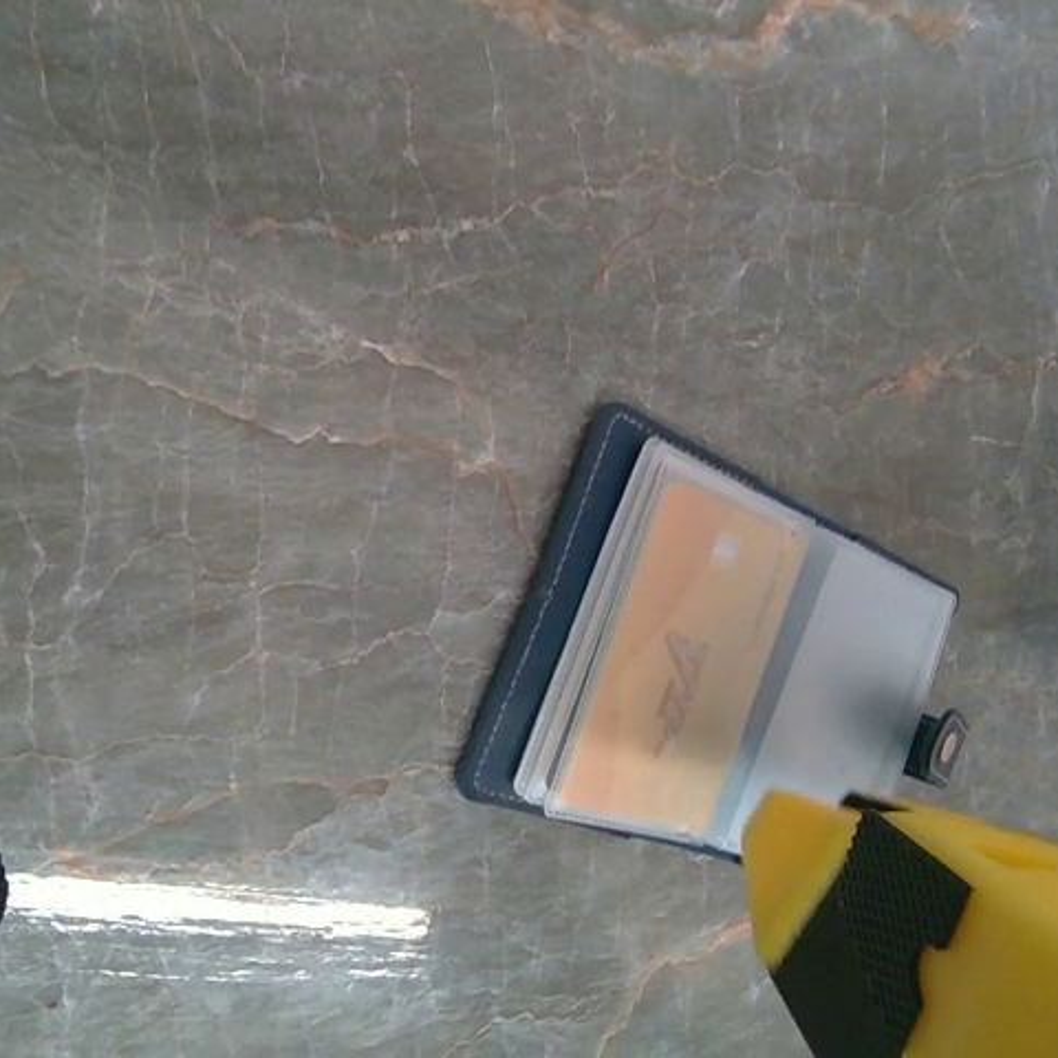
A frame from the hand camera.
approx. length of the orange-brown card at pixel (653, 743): 3.5 inches
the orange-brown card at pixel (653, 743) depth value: 8.8 inches
